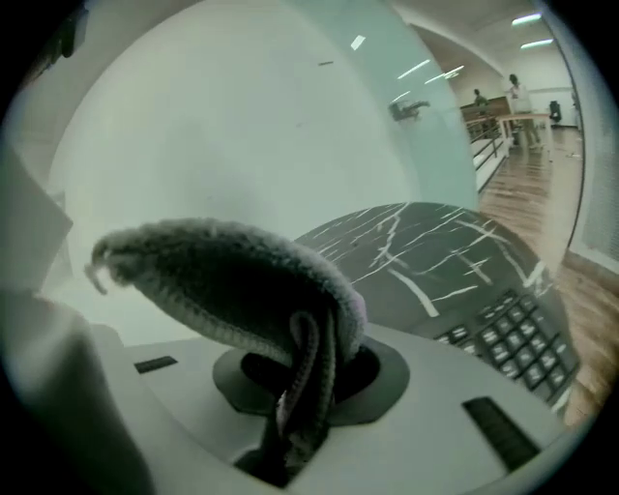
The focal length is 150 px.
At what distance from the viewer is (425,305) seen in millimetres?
155

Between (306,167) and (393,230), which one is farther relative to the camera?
(306,167)

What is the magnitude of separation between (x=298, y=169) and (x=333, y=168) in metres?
0.154

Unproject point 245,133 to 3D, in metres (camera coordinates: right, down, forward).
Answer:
(-0.275, -0.460, 0.482)

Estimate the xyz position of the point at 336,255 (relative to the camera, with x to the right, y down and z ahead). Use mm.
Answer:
(62, 26, 373)

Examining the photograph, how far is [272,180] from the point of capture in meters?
0.563

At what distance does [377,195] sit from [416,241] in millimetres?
497

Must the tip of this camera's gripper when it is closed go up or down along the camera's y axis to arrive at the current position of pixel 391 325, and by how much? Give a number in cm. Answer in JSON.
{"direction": "down", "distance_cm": 5.0}

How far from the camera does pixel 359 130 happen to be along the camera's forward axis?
1.846ft

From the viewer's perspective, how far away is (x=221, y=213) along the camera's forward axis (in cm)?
55.3

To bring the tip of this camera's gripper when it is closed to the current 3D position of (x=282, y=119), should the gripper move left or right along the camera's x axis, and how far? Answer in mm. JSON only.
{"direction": "left", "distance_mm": 116}

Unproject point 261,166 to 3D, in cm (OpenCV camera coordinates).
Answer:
(-20.7, -32.4, 53.8)

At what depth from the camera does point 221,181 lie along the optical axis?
521 mm

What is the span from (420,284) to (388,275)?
0.057 metres

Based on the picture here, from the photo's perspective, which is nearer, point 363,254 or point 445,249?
point 445,249

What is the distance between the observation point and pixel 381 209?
462 millimetres

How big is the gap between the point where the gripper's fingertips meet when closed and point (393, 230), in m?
0.314

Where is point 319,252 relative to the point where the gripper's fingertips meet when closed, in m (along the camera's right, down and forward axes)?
(0.029, -0.032, 0.325)

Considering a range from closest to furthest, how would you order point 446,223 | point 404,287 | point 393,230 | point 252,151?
point 404,287, point 446,223, point 393,230, point 252,151

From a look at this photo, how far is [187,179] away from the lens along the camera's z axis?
482 mm

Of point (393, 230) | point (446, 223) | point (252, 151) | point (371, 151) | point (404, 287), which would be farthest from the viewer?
point (371, 151)

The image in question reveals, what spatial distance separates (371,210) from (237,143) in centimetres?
59.7

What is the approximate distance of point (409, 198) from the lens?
70.8 centimetres

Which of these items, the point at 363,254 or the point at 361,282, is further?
the point at 363,254

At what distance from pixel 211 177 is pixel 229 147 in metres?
0.146

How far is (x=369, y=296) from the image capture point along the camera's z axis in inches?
8.59

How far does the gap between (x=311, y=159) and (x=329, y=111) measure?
9.79 inches
